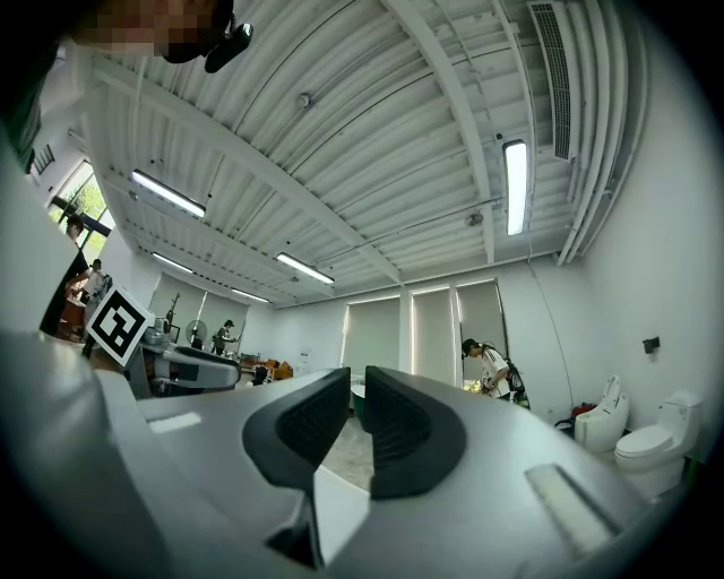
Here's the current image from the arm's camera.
Tell me how far into the scene point x=315, y=325 sits, measured from the camera.
=> 4.83 m
Tell me how far into the scene point x=234, y=210 sits, measured from the camera.
=> 2.09 m
Tell me how far into the scene point x=212, y=258 sits, measured from the camera.
=> 3.45 m
Tell me how far into the scene point x=203, y=227 sits, measured from the camera.
=> 2.32 m
